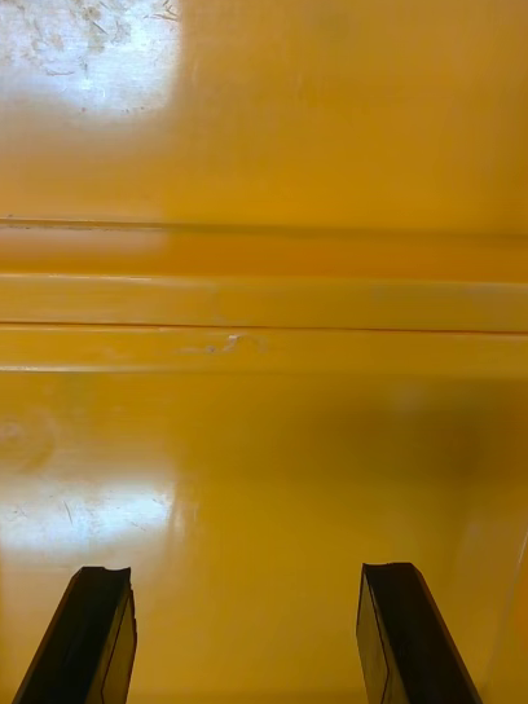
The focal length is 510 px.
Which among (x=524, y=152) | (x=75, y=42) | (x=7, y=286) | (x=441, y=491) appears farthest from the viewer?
(x=441, y=491)

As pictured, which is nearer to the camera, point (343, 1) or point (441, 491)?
point (343, 1)

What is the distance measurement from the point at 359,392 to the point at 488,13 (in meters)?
0.151

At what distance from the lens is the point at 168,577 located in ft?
0.857

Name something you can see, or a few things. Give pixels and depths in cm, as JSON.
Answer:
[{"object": "orange bin floor", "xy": [267, 461], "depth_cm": 23.9}]

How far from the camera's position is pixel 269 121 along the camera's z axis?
186 mm

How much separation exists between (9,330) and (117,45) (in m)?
0.108

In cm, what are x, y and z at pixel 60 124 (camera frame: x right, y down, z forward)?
(-7.5, -8.3, 18.3)

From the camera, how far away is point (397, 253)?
178mm

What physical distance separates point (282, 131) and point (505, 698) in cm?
32.5

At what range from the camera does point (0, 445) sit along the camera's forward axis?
0.229 m

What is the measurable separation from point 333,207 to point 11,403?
16.1cm

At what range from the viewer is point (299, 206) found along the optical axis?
0.198m

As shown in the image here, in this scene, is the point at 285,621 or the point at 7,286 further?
the point at 285,621

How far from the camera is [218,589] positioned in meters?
0.266

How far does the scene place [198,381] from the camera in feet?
0.731

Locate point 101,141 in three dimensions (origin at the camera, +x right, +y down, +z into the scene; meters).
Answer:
(-0.060, -0.078, 0.185)

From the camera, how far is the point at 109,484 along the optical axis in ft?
0.784
